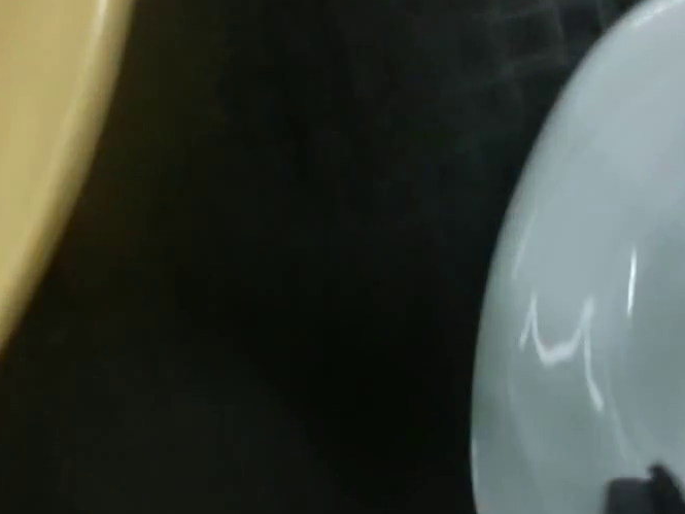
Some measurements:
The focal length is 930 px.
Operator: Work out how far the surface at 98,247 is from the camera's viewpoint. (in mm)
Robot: Roughly 200mm
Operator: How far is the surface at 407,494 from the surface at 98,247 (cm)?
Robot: Roughly 8.1cm
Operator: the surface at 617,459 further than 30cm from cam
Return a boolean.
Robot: False
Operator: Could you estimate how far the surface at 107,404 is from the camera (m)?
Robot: Roughly 0.203m
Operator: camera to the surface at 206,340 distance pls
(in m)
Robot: Roughly 0.198m
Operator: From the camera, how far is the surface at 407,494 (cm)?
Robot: Roughly 19.3cm
